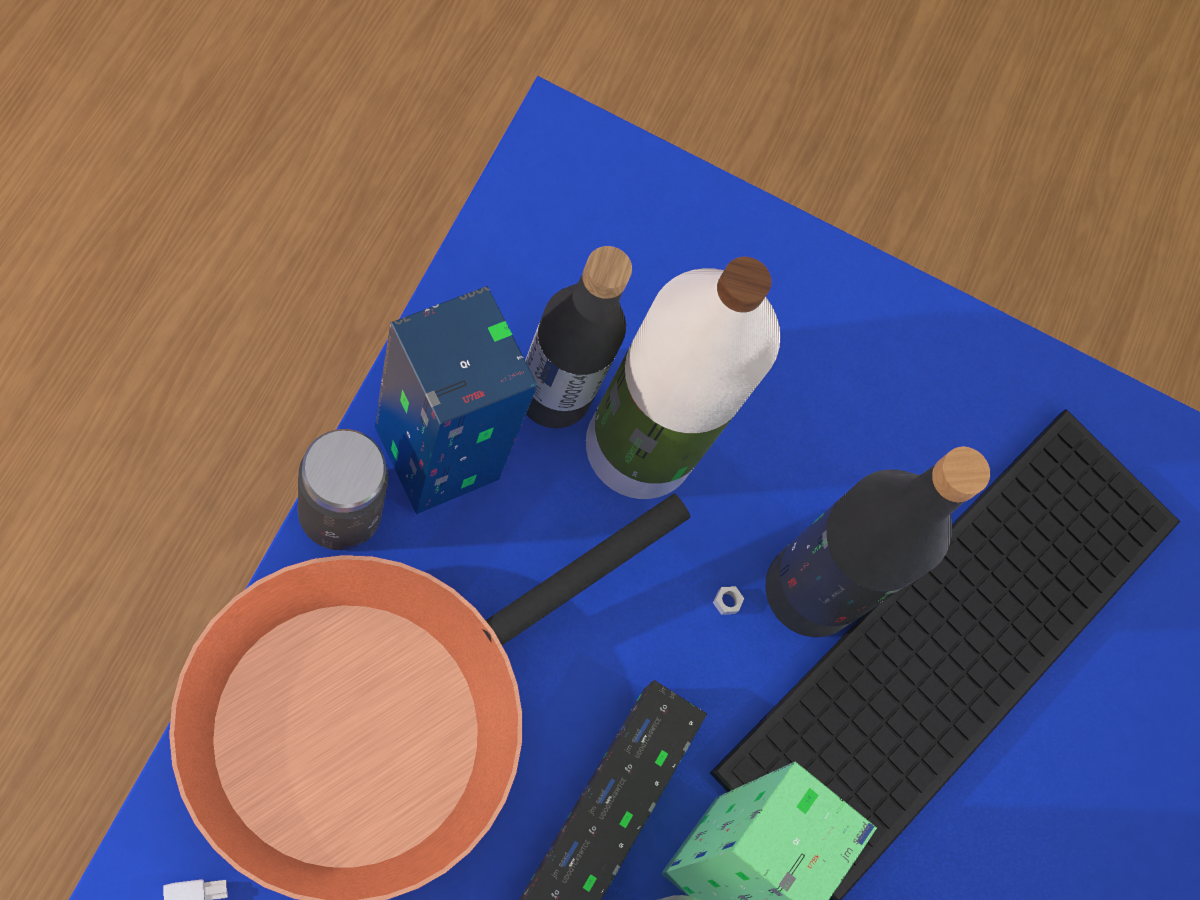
the spot at column 530, row 184 vs the box at column 771, row 842 closest: box at column 771, row 842
the spot at column 1091, row 461 vs the jar at column 341, row 489 closest: jar at column 341, row 489
the spot at column 570, row 363 vs the spot at column 7, row 166 closest: spot at column 570, row 363
measured distance the box at column 771, row 842 to the bottle at column 578, row 340 (inches): 14.1
